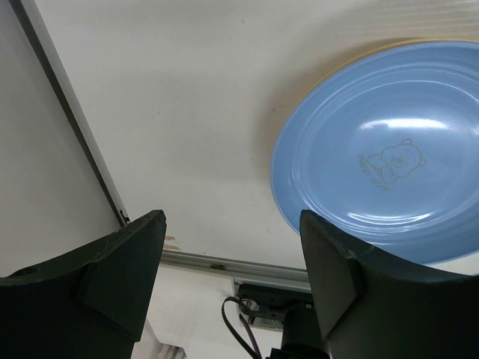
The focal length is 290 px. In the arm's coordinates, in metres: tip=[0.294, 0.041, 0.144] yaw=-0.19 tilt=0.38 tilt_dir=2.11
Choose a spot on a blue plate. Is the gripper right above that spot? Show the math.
Blue plate: pixel (389, 149)
Going straight down, the gripper lands at: (272, 118)
Offset right in the picture ≈ 0.096 m
Offset up in the picture ≈ -0.014 m
Picture right, in the arm's axes = (cos(yaw), sin(yaw)) = (cos(-0.19), sin(-0.19)) = (0.982, -0.189)
Picture up, in the arm's axes = (-sin(yaw), cos(yaw)) = (0.189, 0.982)
Move = offset right · picture right + offset up · picture up = 0.096 · (0.982, -0.189) + (-0.014) · (0.189, 0.982) = (0.092, -0.032) m
Goal = tip + move = (0.294, 0.041) + (0.092, -0.032) = (0.386, 0.009) m
Length of the move = √(0.092² + (-0.032)²) = 0.097 m
Lined up (within 0.02 m)? 0.097 ≥ 0.02, so no
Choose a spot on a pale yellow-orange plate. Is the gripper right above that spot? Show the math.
Pale yellow-orange plate: pixel (368, 54)
Going straight down, the gripper lands at: (272, 118)
Offset right in the picture ≈ 0.062 m
Offset up in the picture ≈ 0.061 m
Picture right, in the arm's axes = (cos(yaw), sin(yaw)) = (cos(-0.19), sin(-0.19)) = (0.982, -0.189)
Picture up, in the arm's axes = (-sin(yaw), cos(yaw)) = (0.189, 0.982)
Move = offset right · picture right + offset up · picture up = 0.062 · (0.982, -0.189) + 0.061 · (0.189, 0.982) = (0.072, 0.048) m
Goal = tip + move = (0.294, 0.041) + (0.072, 0.048) = (0.366, 0.089) m
Length of the move = √(0.072² + 0.048²) = 0.087 m
Lined up (within 0.02 m)? 0.087 ≥ 0.02, so no
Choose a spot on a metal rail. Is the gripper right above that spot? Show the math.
Metal rail: pixel (224, 263)
Going straight down, the gripper lands at: (272, 118)
Offset right in the picture ≈ -0.057 m
Offset up in the picture ≈ -0.219 m
Picture right, in the arm's axes = (cos(yaw), sin(yaw)) = (cos(-0.19), sin(-0.19)) = (0.982, -0.189)
Picture up, in the arm's axes = (-sin(yaw), cos(yaw)) = (0.189, 0.982)
Move = offset right · picture right + offset up · picture up = -0.057 · (0.982, -0.189) + (-0.219) · (0.189, 0.982) = (-0.097, -0.204) m
Goal = tip + move = (0.294, 0.041) + (-0.097, -0.204) = (0.197, -0.163) m
Length of the move = √((-0.097)² + (-0.204)²) = 0.226 m
Lined up (within 0.02 m)? 0.226 ≥ 0.02, so no
